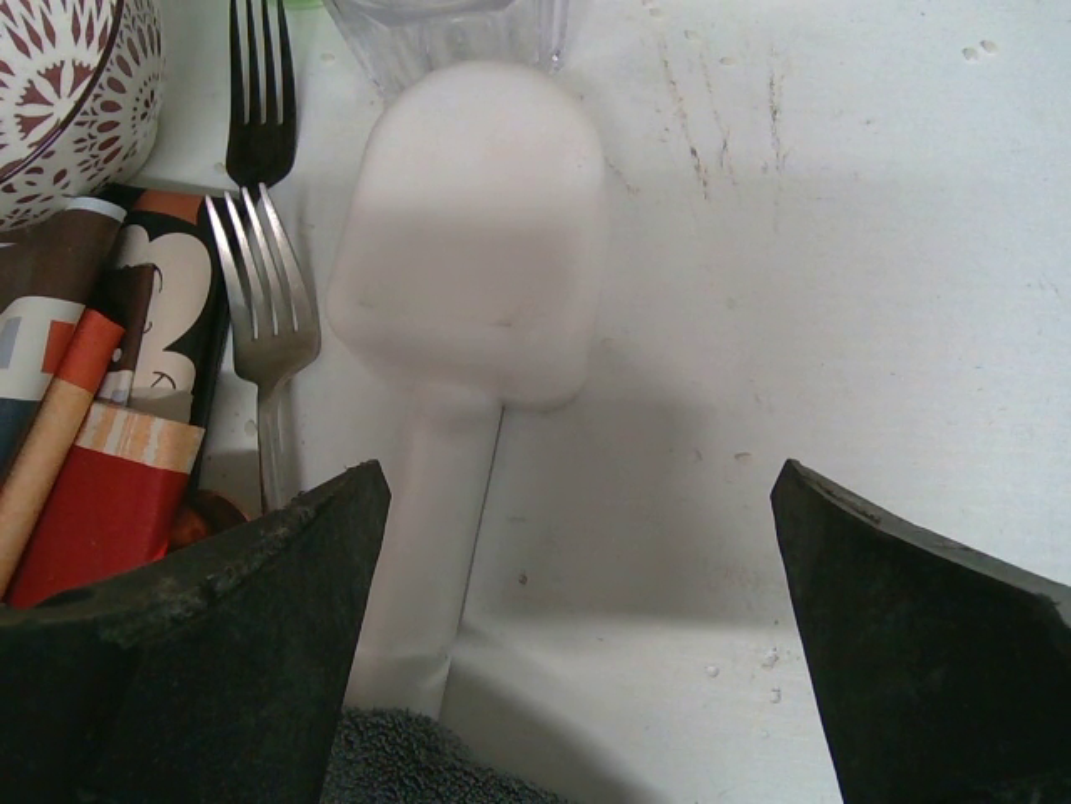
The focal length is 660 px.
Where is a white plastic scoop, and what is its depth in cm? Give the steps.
Pixel: (466, 280)
Edge pixels: (394, 706), (501, 63)
Size in pixels = √((501 − 394)² + (706 − 63)²) = 652 px
Physical size ≈ 16.3 cm
Distance from the camera = focal length × physical size / size in pixels = 660 × 16.3 / 652 = 16.5 cm
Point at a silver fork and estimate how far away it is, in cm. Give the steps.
Pixel: (273, 310)
Edge pixels: (235, 352), (319, 337)
Size in pixels = √((319 − 235)² + (352 − 337)²) = 85 px
Physical size ≈ 2.5 cm
Distance from the camera = focal length × physical size / size in pixels = 660 × 2.5 / 85 = 19.4 cm
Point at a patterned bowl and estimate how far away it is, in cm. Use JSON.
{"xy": [79, 59], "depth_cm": 16.0}
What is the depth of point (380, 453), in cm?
18.6
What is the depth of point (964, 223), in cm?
18.5
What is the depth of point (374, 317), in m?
0.16
